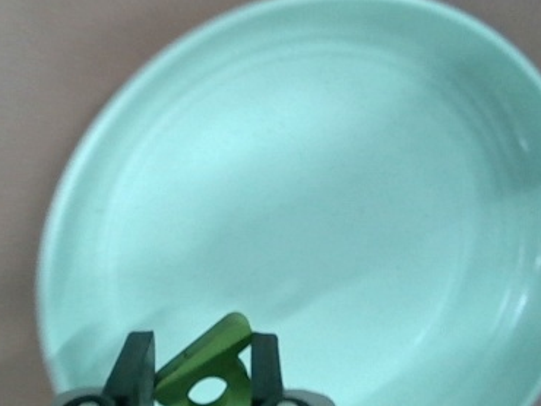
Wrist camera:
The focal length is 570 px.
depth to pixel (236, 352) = 0.160 m
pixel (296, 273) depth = 0.215 m
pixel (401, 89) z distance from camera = 0.202 m
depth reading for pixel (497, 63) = 0.194 m
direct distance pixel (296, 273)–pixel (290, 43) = 0.085 m
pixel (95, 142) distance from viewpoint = 0.166 m
